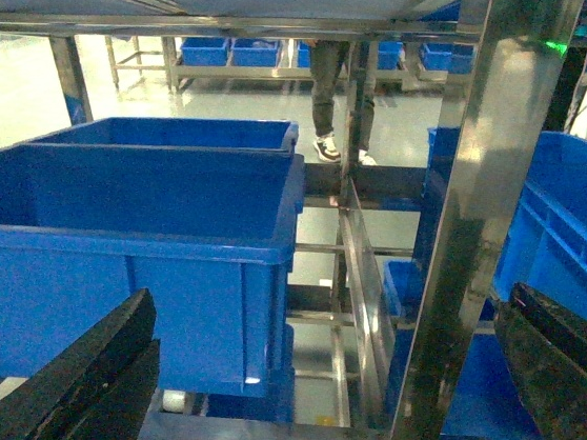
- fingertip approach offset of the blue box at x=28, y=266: 219 millimetres
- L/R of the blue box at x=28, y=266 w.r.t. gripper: left
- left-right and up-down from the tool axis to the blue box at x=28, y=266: left: 242 millimetres, down: 173 millimetres
